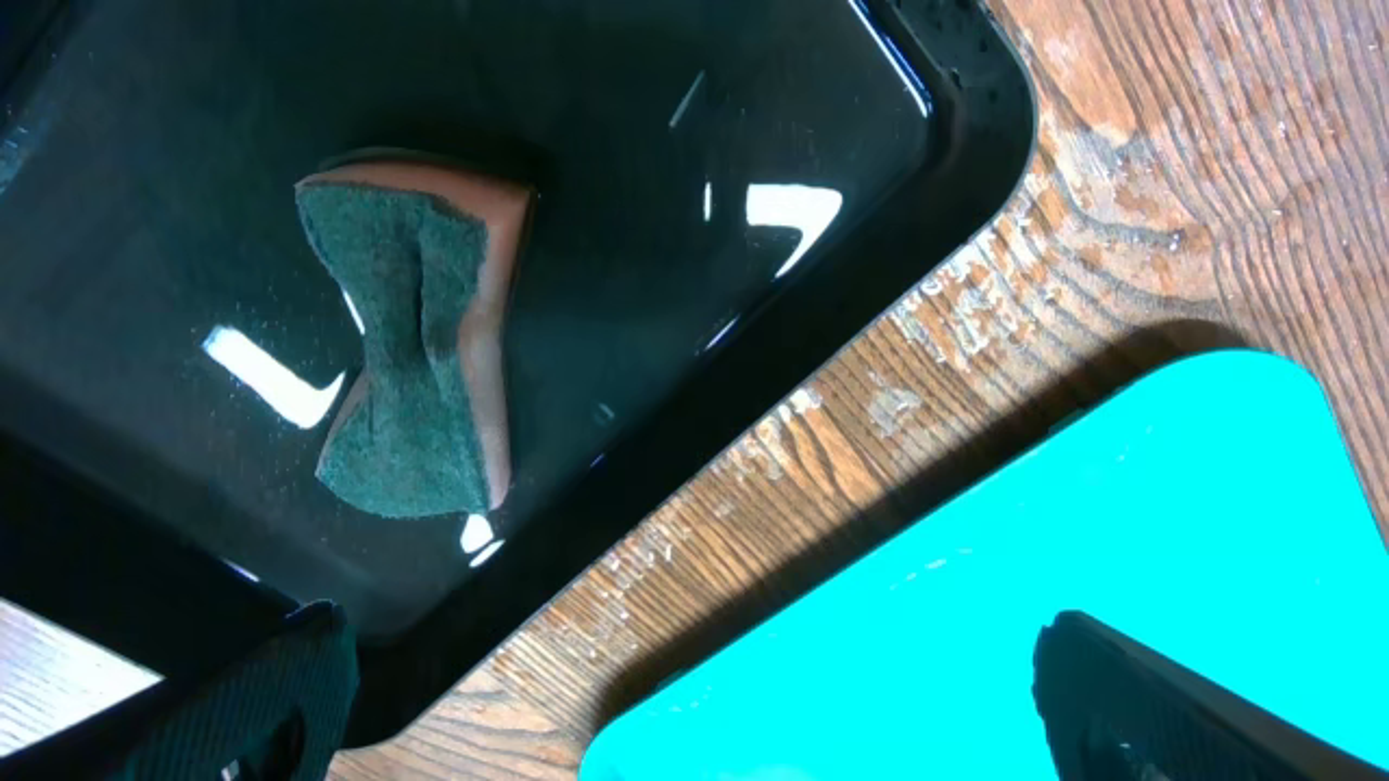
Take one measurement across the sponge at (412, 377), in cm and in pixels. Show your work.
Actual size ≈ 9.4 cm
Edges: (412, 163), (412, 515)
Apparent size = 515 − 163 = 352 px
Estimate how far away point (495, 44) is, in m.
0.174
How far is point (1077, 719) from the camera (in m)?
0.086
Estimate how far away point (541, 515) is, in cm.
23.2
